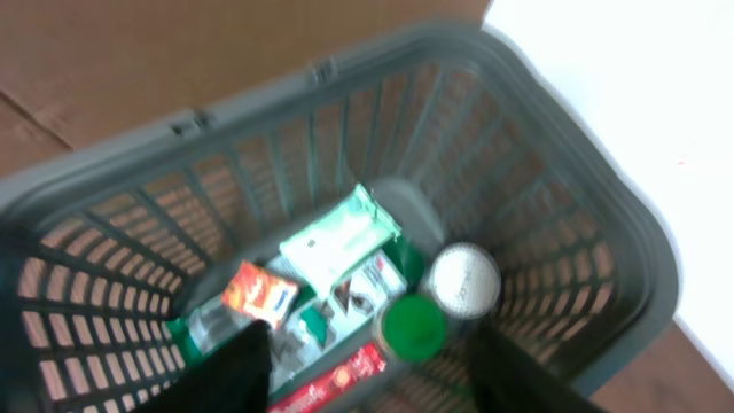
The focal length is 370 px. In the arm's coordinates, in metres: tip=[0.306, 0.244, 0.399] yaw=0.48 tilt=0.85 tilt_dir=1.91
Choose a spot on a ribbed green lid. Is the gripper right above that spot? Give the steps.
Ribbed green lid: pixel (414, 321)
Where the gripper would land: (317, 350)
Gap right in the picture ≈ 0.097 m
Gap up in the picture ≈ 0.028 m
Picture right, in the arm's axes = (cos(yaw), sin(yaw)) = (cos(0.48), sin(0.48)) = (0.887, 0.462)
Picture up, in the arm's axes = (-sin(yaw), cos(yaw)) = (-0.462, 0.887)
Move = gap right × picture right + gap up × picture up = 0.097 × (0.887, 0.462) + 0.028 × (-0.462, 0.887) = (0.073, 0.070) m
Target = tip + move = (0.306, 0.244) + (0.073, 0.070) = (0.379, 0.314) m
Distance to move = √(0.073² + 0.070²) = 0.101 m
Lined up (within 0.02 m)? 0.101 ≥ 0.02, so no
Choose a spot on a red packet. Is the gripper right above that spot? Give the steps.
Red packet: pixel (258, 294)
Where the gripper would land: (317, 350)
Gap right in the picture ≈ -0.071 m
Gap up in the picture ≈ 0.058 m
Picture right, in the arm's axes = (cos(yaw), sin(yaw)) = (cos(0.48), sin(0.48)) = (0.887, 0.462)
Picture up, in the arm's axes = (-sin(yaw), cos(yaw)) = (-0.462, 0.887)
Move = gap right × picture right + gap up × picture up = -0.071 × (0.887, 0.462) + 0.058 × (-0.462, 0.887) = (-0.090, 0.019) m
Target = tip + move = (0.306, 0.244) + (-0.090, 0.019) = (0.216, 0.263) m
Distance to move = √((-0.090)² + 0.019²) = 0.092 m
Lined up (within 0.02 m)? 0.092 ≥ 0.02, so no
